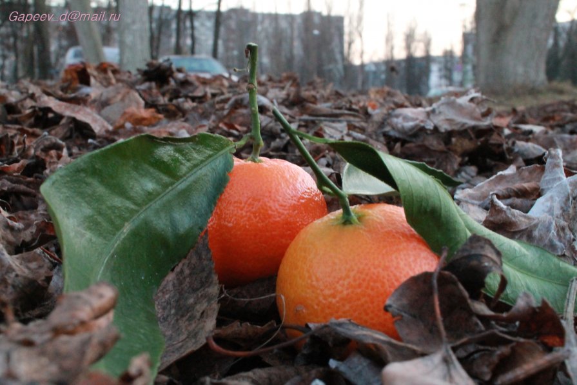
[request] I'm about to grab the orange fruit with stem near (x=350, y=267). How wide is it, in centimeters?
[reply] 5.9
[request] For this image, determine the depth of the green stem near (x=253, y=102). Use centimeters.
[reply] 35.0
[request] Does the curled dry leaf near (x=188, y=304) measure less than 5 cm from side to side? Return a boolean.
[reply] True
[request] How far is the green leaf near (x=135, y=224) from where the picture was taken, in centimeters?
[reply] 30.2
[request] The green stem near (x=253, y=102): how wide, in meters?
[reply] 0.004
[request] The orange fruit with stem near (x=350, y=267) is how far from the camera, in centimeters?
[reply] 29.4
